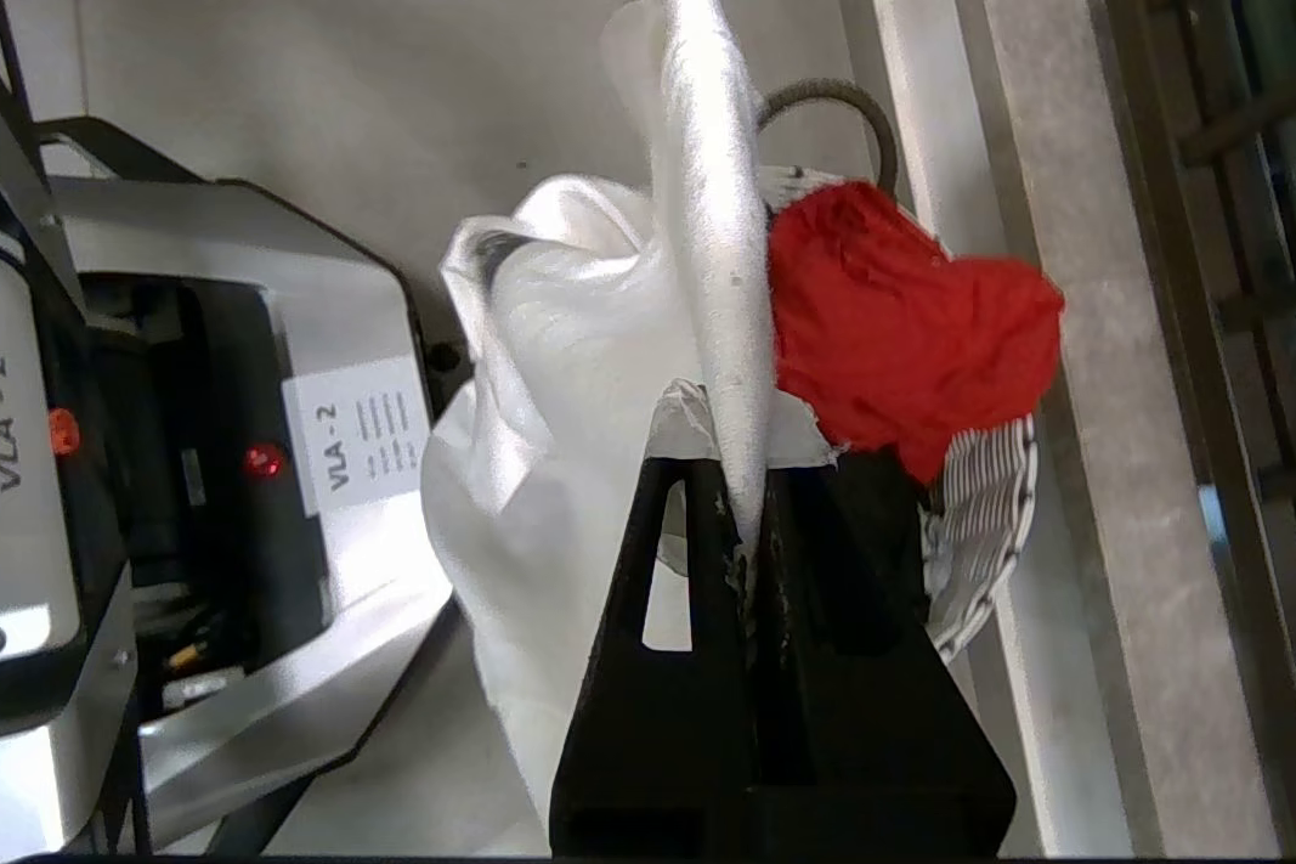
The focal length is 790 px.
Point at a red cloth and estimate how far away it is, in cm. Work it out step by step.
Pixel: (918, 332)
Endpoints: (839, 443), (940, 247)
Size in pixels = sqrt((940 - 839)**2 + (443 - 247)**2) = 220 px
Physical size ~ 15.2 cm
Distance = focal length * physical size / size in pixels = 790 * 15.2 / 220 = 54.6 cm
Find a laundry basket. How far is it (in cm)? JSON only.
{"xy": [978, 526], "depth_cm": 57.7}
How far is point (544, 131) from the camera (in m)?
0.874
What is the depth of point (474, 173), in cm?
85.8
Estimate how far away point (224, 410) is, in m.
0.588
